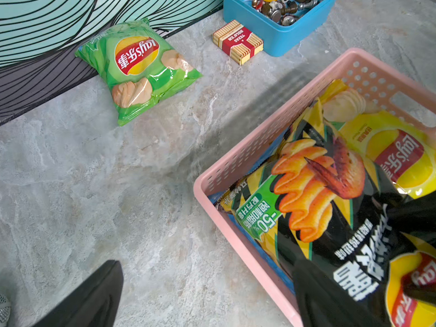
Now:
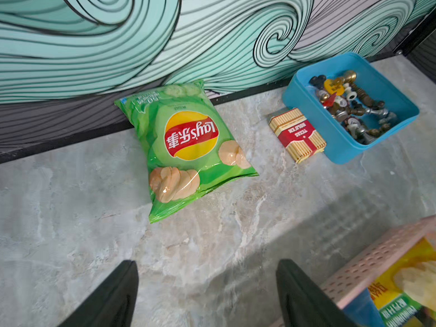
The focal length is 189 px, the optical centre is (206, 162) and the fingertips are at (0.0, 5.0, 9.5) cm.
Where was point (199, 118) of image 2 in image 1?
[141, 39]
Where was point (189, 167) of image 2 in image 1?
[141, 77]
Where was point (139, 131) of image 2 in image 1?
[99, 68]
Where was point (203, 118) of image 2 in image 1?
[145, 38]
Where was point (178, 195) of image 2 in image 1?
[137, 100]
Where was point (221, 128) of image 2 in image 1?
[162, 43]
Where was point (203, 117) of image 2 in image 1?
[145, 38]
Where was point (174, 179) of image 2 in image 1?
[130, 89]
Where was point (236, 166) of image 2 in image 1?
[180, 70]
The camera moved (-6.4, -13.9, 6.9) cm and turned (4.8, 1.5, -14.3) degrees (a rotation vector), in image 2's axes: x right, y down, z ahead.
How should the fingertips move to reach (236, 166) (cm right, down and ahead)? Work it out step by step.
Match in image 1: (180, 70)
Lens distortion: small, but non-square pixels can throw off triangulation
Depth ≈ 27.6 cm
Right of the camera = (x - centre x) * depth / focal length = (236 - 206) * 27.6 / 189 = 4.4 cm
Down from the camera = (y - centre y) * depth / focal length = (166 - 162) * 27.6 / 189 = 0.6 cm
From the fingertips = (right, down, depth) - fingertips = (4.4, 0.6, 27.6) - (0.0, 5.0, 9.5) = (4.4, -4.4, 18.1) cm
Between the fingers? no
